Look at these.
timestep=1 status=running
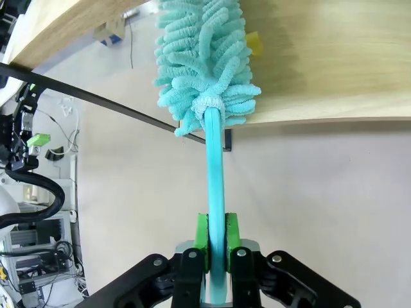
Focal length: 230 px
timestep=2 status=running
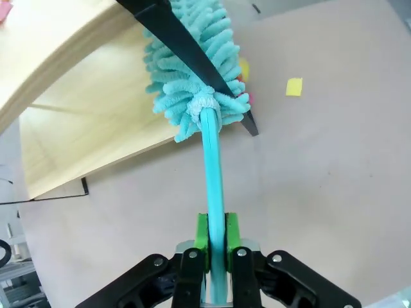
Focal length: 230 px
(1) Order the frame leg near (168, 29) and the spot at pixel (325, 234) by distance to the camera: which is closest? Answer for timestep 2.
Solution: the frame leg near (168, 29)
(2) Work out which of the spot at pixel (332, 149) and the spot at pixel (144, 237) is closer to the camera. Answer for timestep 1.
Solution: the spot at pixel (332, 149)
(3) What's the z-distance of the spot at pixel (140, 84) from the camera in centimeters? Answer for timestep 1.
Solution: about 50.6 cm
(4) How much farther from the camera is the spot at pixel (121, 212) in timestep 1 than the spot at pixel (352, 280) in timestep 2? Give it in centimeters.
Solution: 21.3 cm
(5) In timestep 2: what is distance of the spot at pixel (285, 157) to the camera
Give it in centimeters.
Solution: about 35.4 cm
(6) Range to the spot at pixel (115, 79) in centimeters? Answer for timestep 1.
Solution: about 55.4 cm
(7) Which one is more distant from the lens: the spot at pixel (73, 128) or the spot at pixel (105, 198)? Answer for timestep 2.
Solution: the spot at pixel (105, 198)
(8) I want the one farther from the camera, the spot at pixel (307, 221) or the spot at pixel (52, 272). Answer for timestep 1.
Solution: the spot at pixel (52, 272)
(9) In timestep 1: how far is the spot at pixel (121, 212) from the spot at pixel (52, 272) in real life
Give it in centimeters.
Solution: about 181.2 cm
